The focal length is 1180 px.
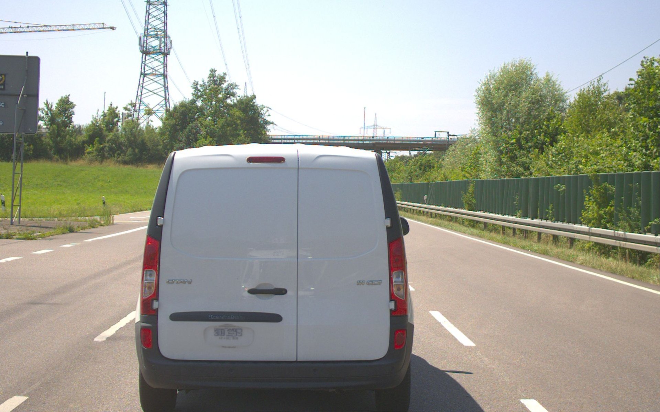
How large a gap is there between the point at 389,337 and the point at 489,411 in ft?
4.09

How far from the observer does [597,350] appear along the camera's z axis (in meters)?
11.4

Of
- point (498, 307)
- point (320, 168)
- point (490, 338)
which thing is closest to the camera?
point (320, 168)

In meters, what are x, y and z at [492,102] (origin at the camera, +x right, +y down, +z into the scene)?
(7.49, -4.50, 53.67)

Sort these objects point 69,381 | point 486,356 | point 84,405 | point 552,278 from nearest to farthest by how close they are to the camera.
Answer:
point 84,405, point 69,381, point 486,356, point 552,278

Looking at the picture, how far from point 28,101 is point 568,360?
30455mm

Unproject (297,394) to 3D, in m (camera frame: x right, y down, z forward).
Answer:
(-0.18, 1.14, 7.02)

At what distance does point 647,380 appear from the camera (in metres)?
9.45

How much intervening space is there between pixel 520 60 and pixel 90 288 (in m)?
39.7

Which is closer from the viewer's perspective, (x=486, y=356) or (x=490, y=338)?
(x=486, y=356)

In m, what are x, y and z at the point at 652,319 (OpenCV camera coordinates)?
(3.86, 1.40, 14.00)

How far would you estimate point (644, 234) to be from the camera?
75.8 feet

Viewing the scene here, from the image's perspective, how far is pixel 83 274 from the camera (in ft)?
63.7

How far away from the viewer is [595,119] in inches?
1732

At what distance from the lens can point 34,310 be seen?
46.0ft

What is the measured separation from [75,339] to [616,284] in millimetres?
10744

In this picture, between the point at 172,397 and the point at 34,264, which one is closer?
the point at 172,397

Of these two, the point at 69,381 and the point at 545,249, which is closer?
the point at 69,381

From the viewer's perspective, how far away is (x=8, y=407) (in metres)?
7.95

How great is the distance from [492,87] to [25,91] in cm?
2333

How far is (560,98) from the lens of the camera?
53.8 meters

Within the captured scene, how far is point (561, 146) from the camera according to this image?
46722 mm

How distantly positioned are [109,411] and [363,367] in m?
1.83
